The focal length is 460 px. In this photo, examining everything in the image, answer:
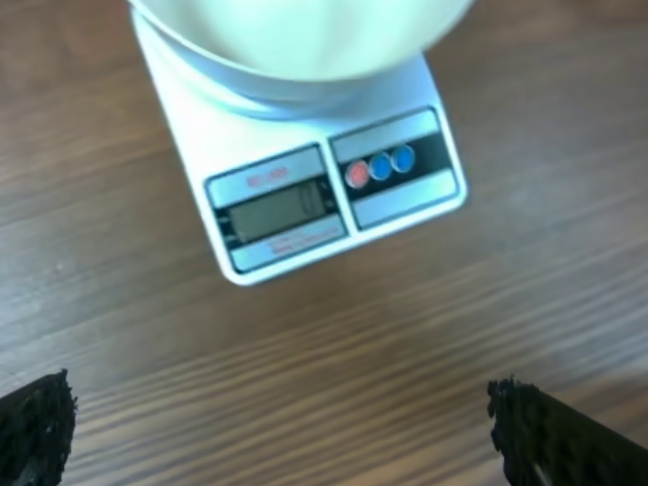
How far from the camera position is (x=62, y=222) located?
24.3 cm

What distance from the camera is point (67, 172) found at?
0.807ft

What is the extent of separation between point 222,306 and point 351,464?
0.120 metres

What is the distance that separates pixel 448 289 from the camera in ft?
0.939

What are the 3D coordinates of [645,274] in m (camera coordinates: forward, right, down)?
(0.314, 0.214, 0.021)

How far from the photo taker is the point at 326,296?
10.65 inches

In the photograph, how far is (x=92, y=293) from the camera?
244 millimetres

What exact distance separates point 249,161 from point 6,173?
0.448 ft

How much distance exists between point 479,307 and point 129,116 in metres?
0.241

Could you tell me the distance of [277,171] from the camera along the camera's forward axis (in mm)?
247

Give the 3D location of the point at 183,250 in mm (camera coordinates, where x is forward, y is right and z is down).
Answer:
(256, -81, 4)

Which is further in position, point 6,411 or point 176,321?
point 176,321

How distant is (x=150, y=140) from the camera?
25.6 cm

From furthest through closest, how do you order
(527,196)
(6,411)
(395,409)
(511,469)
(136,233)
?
(527,196) → (395,409) → (136,233) → (511,469) → (6,411)

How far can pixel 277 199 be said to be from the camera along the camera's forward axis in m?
0.248

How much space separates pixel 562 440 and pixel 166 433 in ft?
0.730

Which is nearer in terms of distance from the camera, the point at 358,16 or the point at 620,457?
the point at 620,457

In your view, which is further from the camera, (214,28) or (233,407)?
(233,407)

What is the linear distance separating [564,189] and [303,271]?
0.182 meters

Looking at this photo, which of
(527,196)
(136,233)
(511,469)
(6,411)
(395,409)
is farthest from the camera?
(527,196)

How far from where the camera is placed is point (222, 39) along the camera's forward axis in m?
0.228

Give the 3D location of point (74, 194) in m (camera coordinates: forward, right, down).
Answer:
(0.246, -0.141, -0.027)

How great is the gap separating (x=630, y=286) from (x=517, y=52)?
0.173 meters
